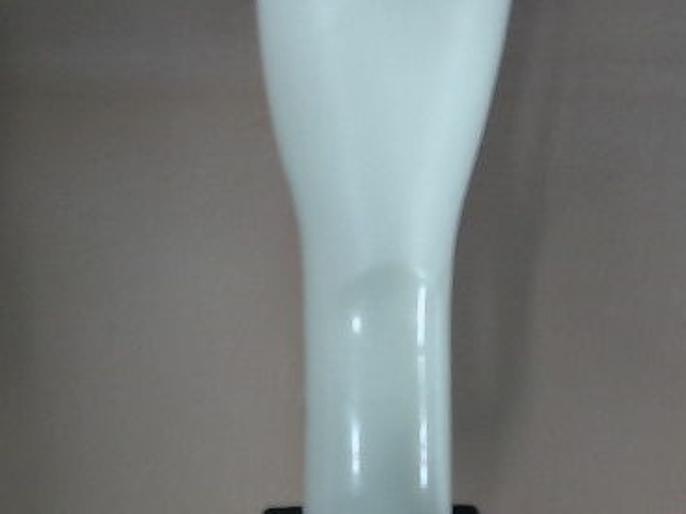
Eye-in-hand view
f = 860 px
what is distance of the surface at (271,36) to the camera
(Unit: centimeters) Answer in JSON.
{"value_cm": 12.9}
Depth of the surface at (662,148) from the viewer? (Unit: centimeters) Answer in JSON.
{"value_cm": 22.5}
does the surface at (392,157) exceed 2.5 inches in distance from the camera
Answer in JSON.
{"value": true}
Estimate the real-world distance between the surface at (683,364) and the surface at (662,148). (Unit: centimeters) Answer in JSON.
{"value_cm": 6.4}
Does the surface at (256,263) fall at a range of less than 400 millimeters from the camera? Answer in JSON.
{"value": true}
